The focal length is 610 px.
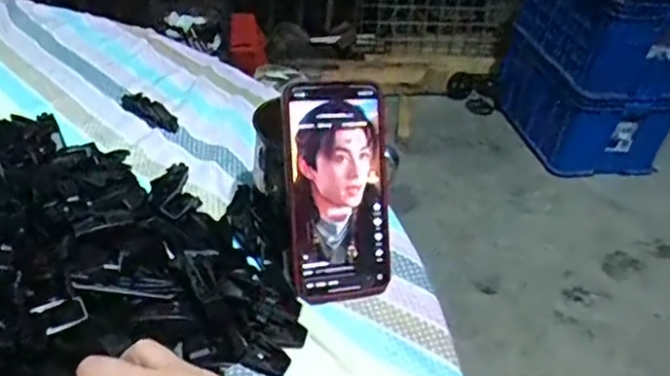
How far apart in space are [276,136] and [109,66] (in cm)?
36.1

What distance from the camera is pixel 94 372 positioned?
0.308 meters

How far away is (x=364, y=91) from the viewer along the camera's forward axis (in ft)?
1.503

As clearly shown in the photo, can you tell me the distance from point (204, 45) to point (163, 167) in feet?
6.522

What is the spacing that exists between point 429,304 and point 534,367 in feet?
3.897

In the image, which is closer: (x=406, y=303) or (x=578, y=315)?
(x=406, y=303)

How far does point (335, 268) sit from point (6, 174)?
0.794ft

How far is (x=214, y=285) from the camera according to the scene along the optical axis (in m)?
0.418

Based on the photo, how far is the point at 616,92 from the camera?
2225mm

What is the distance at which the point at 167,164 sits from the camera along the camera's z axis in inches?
22.69

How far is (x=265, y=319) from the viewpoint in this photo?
420mm

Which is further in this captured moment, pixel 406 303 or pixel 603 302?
pixel 603 302

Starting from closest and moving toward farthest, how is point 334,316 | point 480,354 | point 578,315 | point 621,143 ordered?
point 334,316 < point 480,354 < point 578,315 < point 621,143

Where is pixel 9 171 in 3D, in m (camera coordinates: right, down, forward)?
(-0.229, -0.011, 0.431)

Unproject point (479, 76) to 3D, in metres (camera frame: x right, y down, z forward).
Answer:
(0.647, -0.499, 2.737)

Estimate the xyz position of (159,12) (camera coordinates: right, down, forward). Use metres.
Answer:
(-0.759, -0.759, 2.644)

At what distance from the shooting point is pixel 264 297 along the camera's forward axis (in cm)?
42.9

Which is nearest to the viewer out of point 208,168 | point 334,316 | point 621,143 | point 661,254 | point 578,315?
point 334,316

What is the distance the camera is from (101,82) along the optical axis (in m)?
0.691

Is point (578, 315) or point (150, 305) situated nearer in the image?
point (150, 305)

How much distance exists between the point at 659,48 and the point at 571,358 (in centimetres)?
109.8

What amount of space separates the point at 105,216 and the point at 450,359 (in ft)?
0.866

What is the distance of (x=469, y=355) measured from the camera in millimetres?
1394
